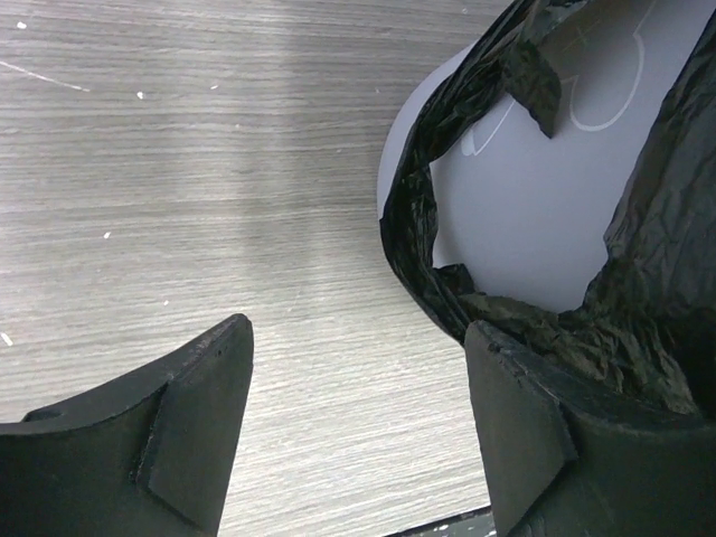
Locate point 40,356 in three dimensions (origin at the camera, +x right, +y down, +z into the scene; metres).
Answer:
(-0.162, 0.045, 0.247)

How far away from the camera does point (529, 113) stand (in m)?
0.14

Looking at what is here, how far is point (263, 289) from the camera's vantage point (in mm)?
280

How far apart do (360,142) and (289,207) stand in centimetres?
5.8

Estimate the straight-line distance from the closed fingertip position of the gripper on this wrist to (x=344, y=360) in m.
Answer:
0.16

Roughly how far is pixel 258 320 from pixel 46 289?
0.11m

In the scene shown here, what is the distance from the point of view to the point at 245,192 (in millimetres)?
269

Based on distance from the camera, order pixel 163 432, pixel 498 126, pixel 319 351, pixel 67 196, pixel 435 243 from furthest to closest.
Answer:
pixel 319 351 → pixel 67 196 → pixel 435 243 → pixel 498 126 → pixel 163 432

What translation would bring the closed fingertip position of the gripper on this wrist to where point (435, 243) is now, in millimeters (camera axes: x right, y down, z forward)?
(31, -29, 46)

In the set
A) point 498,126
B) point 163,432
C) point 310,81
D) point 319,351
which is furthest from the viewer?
point 319,351

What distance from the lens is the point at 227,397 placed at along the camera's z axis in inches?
4.91

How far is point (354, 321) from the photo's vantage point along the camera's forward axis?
0.991ft

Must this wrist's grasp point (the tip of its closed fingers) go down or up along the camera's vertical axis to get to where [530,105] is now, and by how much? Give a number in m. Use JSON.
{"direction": "up", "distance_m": 0.066}

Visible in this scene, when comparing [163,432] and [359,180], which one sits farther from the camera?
[359,180]

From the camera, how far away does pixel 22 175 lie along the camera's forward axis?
0.23 meters

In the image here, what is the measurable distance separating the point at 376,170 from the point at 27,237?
7.38 inches

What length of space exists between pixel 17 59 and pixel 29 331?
0.13m

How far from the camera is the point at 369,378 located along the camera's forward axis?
311mm

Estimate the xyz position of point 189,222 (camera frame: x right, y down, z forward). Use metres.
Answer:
(-0.091, -0.025, 0.262)

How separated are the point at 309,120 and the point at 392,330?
138mm

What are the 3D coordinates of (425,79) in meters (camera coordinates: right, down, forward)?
(0.040, -0.111, 0.284)

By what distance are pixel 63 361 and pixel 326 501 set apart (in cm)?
17.9

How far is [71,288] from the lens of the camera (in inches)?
9.74

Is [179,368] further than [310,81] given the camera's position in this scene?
No

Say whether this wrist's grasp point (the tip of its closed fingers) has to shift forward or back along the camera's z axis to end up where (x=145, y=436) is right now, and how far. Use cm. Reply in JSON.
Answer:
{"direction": "back", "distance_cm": 7.1}

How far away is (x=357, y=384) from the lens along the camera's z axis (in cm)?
30.9

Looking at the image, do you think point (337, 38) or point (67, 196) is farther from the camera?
point (337, 38)
